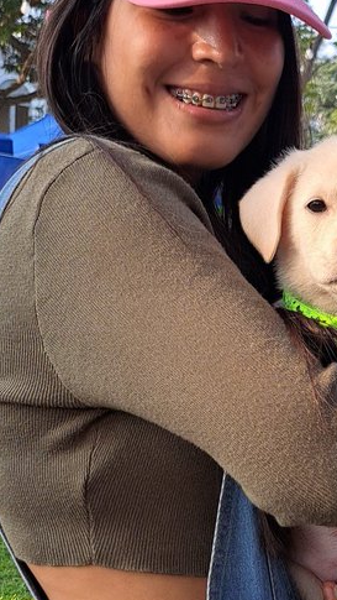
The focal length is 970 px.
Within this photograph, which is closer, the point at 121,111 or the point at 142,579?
the point at 142,579

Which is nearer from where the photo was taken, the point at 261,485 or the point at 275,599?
the point at 261,485

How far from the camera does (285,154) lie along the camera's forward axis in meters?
1.71

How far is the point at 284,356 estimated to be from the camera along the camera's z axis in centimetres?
98

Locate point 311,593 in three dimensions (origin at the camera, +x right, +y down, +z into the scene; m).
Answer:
(0.20, 0.40, 1.28)

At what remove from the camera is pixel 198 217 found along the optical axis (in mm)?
1183

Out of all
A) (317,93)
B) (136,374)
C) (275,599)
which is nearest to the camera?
(136,374)

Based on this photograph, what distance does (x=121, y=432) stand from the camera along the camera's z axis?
107 centimetres

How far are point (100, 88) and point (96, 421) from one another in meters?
0.53

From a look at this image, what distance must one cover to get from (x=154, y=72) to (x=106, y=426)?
0.50 m

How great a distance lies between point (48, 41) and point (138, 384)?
610 millimetres

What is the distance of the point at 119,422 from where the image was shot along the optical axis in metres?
1.07

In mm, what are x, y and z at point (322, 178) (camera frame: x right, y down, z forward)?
(263, -202, 1683)

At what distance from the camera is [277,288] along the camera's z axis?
1.69 meters

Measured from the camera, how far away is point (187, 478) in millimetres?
1094

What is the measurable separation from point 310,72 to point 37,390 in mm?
13088

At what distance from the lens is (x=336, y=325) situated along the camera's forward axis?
4.94 feet

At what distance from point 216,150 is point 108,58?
0.19 metres

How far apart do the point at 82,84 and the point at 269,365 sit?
0.61m

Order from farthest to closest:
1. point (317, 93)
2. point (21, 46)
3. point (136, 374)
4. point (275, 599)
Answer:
point (317, 93), point (21, 46), point (275, 599), point (136, 374)

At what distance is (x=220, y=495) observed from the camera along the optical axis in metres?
1.10

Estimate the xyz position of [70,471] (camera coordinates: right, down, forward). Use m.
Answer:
(-0.11, 0.19, 1.08)

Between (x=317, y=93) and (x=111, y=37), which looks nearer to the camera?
(x=111, y=37)
